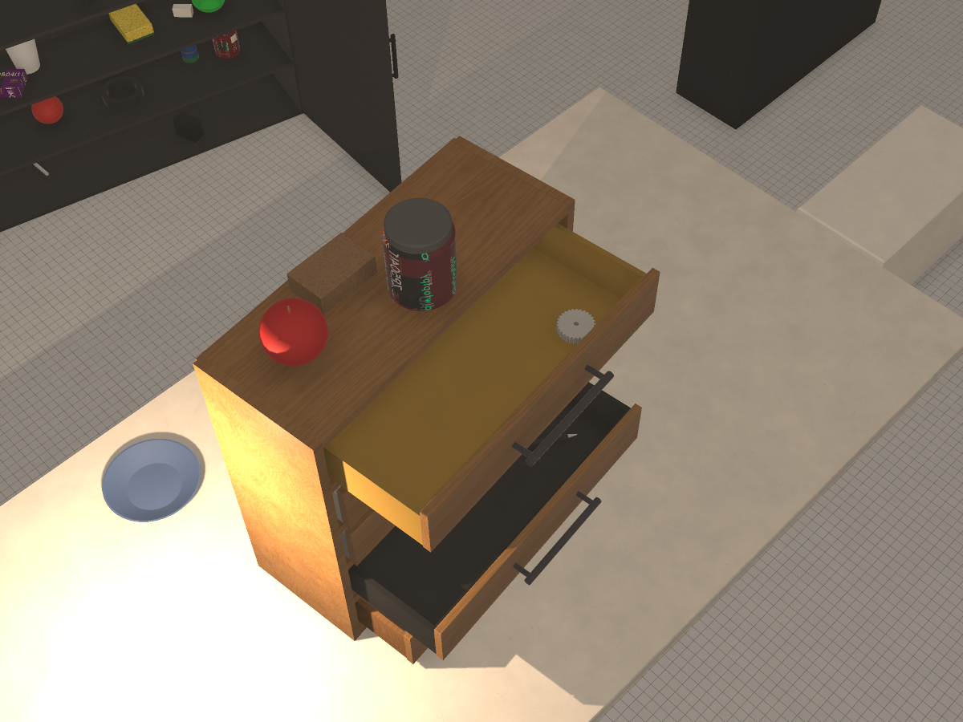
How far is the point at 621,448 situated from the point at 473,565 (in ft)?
0.951

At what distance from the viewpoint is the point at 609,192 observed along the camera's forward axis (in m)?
2.409

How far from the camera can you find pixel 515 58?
142.06 inches

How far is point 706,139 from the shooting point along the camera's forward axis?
3400mm

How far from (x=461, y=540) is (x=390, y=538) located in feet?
0.341

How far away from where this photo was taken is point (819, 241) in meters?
2.326

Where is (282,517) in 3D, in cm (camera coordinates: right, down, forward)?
(-26.7, 21.1, 169.1)

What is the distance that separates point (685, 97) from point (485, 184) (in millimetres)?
1939

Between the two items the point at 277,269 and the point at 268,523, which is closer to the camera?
the point at 268,523

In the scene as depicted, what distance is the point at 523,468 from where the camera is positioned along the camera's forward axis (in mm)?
1898

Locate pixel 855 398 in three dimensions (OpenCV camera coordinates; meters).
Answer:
(0.630, 0.063, 2.113)

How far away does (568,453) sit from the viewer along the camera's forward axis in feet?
6.274

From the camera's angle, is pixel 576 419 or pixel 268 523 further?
pixel 576 419

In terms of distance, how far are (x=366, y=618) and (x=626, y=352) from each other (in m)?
0.669

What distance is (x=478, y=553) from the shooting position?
1812 mm

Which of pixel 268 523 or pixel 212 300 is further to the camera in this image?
pixel 212 300

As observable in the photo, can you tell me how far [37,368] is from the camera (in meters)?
2.957

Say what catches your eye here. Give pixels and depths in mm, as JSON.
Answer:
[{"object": "plate", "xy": [151, 480], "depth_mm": 2026}, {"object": "jar", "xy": [420, 254], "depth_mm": 1483}]
